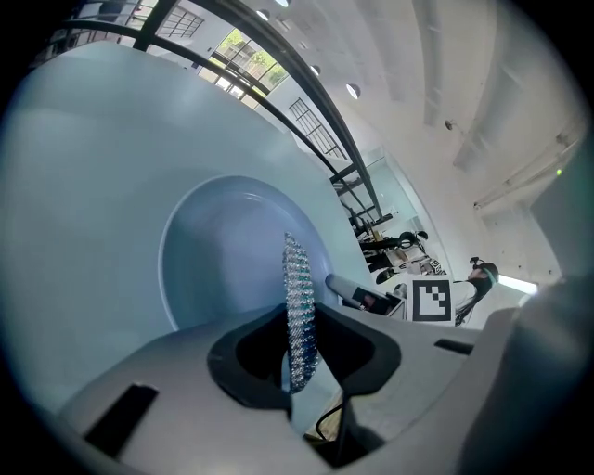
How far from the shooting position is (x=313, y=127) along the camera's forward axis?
4.729m

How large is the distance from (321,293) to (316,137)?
5.974 m

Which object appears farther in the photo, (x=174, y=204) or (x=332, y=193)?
(x=332, y=193)

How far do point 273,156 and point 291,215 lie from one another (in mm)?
238

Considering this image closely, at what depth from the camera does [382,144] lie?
332.8cm

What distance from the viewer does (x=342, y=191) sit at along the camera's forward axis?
4.047 metres

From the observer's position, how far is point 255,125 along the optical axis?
0.370m

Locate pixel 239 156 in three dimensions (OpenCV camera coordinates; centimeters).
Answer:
(-11.8, -16.2, 24.9)

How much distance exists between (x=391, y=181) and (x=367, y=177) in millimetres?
4087

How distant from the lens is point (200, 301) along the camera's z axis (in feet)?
0.324

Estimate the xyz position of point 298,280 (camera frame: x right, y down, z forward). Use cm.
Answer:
(0.0, 3.0, 9.3)

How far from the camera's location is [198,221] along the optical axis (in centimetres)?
12.0

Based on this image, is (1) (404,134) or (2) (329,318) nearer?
(2) (329,318)

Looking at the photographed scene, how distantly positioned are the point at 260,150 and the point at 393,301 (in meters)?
0.424

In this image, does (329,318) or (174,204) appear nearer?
(329,318)

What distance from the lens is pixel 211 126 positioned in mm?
211

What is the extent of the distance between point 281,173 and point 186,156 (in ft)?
0.833

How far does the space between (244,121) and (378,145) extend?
466.0 centimetres

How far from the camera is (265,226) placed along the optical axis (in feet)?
0.663

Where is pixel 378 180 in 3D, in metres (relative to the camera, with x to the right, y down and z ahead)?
(2.849, -2.009, 4.443)

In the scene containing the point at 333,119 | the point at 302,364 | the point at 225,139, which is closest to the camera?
the point at 302,364

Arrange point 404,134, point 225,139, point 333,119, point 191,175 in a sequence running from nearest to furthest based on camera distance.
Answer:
point 191,175, point 225,139, point 333,119, point 404,134

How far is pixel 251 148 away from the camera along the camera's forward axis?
0.294 metres
